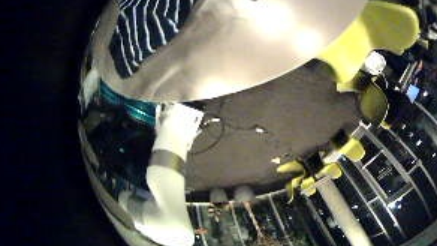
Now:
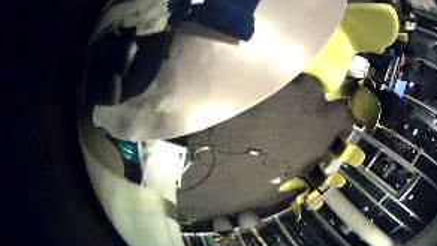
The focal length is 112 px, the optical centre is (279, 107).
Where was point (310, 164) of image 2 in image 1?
[311, 150]
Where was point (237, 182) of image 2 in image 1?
[239, 156]
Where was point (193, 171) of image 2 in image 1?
[201, 139]
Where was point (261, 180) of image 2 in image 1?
[261, 158]
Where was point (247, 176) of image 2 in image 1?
[250, 151]
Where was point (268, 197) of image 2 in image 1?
[266, 175]
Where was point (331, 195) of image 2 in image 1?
[325, 185]
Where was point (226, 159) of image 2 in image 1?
[233, 133]
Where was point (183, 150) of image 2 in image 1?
[199, 114]
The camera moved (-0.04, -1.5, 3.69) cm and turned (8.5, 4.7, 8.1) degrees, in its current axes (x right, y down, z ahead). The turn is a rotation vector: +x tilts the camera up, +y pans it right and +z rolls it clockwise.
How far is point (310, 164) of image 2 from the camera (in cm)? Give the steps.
In image 1: (311, 150)
Lens distortion: too large to triangulate
Depth by eye ≈ 235.2 cm
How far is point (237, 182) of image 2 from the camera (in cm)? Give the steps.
In image 1: (239, 156)
Lens distortion: too large to triangulate
Depth by eye ≈ 140.6 cm
